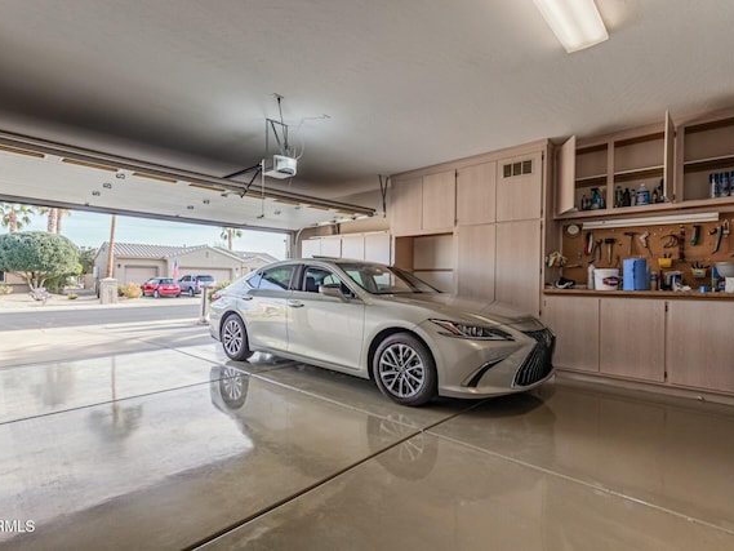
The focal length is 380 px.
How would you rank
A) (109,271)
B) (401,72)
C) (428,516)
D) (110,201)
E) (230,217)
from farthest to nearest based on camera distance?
(109,271), (230,217), (110,201), (401,72), (428,516)

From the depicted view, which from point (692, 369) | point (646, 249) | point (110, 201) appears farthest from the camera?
point (110, 201)

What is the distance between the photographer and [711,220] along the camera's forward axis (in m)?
4.12

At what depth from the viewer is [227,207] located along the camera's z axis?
6.73 metres

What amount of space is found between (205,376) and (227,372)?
0.83 feet

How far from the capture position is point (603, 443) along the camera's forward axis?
8.63 feet

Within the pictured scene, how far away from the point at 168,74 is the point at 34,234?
20.6m

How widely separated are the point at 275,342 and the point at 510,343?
2.52 meters

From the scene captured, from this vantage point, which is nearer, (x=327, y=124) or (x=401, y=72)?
(x=401, y=72)

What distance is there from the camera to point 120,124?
4.26m

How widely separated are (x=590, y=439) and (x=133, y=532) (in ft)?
8.99

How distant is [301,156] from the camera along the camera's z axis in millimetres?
5451

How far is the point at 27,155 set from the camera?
371 centimetres

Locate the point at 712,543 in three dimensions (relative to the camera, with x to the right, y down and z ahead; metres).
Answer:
(1.41, 1.10, 1.62)

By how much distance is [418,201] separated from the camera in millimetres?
6175

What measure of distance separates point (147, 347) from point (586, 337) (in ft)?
19.6

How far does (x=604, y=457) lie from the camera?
2407 mm

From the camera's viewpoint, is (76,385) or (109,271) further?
(109,271)

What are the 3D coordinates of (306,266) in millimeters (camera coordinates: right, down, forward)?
(-699, -104, 4391)

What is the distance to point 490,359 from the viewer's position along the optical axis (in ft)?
10.0

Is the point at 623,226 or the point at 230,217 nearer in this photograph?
the point at 623,226

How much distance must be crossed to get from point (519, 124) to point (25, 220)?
29.1 metres

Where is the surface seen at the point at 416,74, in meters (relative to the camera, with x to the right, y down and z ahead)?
(0.40, -1.67, 3.21)
